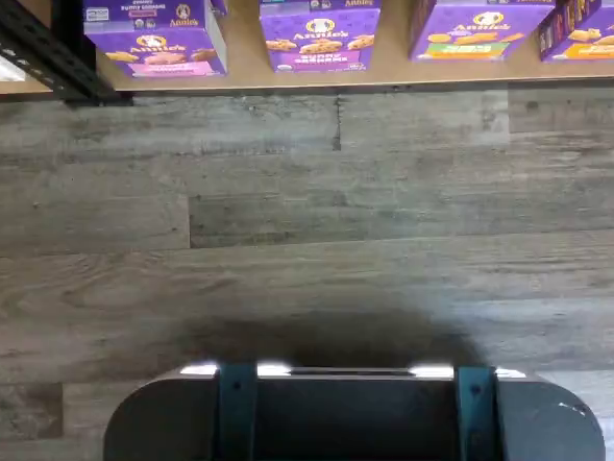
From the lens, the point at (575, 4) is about 79.3 cm away.
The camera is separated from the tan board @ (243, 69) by 92.7 cm.
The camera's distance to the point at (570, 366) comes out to 94.9 cm.
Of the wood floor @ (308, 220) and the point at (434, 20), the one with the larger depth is the wood floor @ (308, 220).
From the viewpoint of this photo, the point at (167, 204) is 98.5 cm away.
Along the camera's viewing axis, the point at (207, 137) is 99.2 cm out.
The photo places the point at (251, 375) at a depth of 61.4 cm.
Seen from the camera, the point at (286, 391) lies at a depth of 63.3 cm.
